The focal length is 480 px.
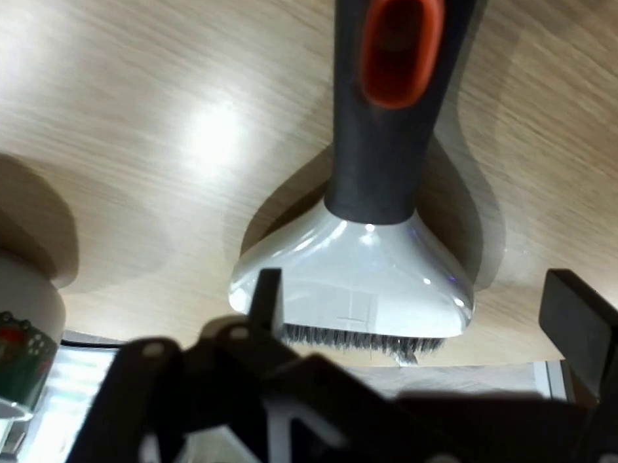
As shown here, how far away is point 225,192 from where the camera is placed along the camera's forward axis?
0.237m

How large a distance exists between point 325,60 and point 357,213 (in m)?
0.056

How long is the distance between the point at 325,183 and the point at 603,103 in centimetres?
11.3

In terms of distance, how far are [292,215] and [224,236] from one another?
1.92 inches

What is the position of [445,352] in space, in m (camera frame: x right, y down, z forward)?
(0.110, 0.098, 0.384)

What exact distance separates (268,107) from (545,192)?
12.5cm

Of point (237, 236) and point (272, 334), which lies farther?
point (237, 236)

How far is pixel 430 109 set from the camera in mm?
144

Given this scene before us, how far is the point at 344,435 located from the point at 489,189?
16.2 centimetres

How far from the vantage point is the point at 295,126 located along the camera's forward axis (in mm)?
194

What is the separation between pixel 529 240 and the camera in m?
0.240

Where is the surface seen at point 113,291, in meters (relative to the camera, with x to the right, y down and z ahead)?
(-0.144, 0.045, 0.360)

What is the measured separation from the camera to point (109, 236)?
290mm

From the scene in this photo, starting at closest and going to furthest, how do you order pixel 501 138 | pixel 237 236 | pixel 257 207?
pixel 501 138 → pixel 257 207 → pixel 237 236

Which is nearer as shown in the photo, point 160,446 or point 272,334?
point 160,446

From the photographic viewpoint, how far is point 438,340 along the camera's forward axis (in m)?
0.333

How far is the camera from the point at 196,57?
172 mm

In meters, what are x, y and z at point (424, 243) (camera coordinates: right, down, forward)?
(0.050, 0.005, 0.207)

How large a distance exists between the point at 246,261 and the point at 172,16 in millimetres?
127

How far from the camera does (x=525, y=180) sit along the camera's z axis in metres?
0.204

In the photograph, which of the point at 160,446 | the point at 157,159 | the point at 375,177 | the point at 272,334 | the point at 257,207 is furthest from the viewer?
the point at 257,207

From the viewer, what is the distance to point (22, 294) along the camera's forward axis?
0.999 ft

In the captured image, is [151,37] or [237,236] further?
[237,236]
